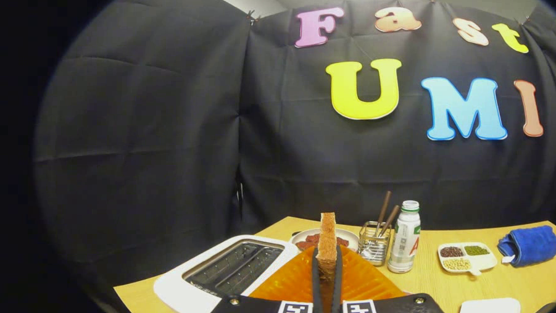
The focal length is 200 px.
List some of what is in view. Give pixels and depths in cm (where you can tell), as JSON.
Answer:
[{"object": "white bottle", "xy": [405, 237], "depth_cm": 32.5}, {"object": "blue cloth", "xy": [529, 246]}, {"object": "toaster", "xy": [226, 273], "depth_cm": 21.0}, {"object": "small dish", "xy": [307, 240], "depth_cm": 55.5}, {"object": "orange tray", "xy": [361, 283]}]

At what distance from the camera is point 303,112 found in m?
0.849

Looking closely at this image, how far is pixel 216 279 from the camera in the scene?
194 millimetres

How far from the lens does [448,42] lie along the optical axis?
1.651 feet

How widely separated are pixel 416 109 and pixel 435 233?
52.3 cm

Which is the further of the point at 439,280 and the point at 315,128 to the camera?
the point at 315,128

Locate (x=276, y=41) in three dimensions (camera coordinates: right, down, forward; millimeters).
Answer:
(-59, -738, 967)

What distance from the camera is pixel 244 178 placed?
1026mm

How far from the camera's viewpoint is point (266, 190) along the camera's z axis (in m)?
0.952

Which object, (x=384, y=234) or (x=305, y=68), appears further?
(x=305, y=68)

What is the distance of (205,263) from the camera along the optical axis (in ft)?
0.754

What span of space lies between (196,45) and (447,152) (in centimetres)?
121.3

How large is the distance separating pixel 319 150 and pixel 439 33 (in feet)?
2.843

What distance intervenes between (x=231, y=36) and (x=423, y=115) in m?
1.076

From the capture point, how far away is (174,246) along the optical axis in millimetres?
703

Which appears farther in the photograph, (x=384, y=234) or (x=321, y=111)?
(x=321, y=111)

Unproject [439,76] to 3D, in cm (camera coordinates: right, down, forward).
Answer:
(59.7, -38.4, 54.8)

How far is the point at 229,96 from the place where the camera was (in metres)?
0.982
